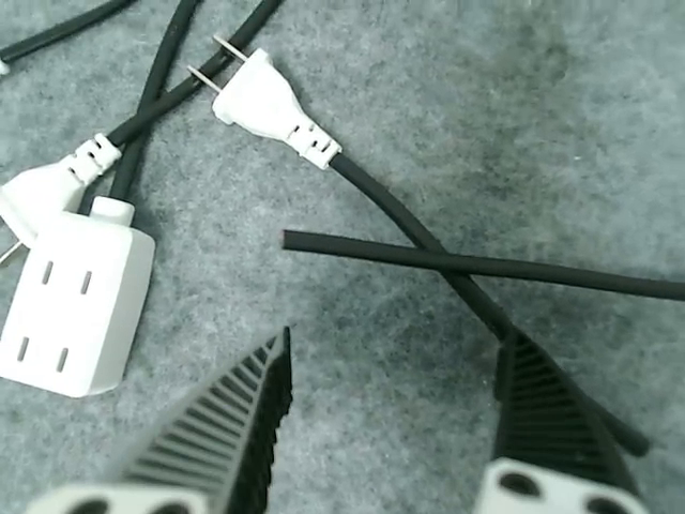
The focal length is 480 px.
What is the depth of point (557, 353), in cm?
14.2
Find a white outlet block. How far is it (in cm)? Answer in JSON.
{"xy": [70, 311], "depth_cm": 13.4}
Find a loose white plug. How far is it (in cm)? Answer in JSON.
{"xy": [269, 102], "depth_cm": 14.7}
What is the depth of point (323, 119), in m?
0.155
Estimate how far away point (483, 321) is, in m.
0.139
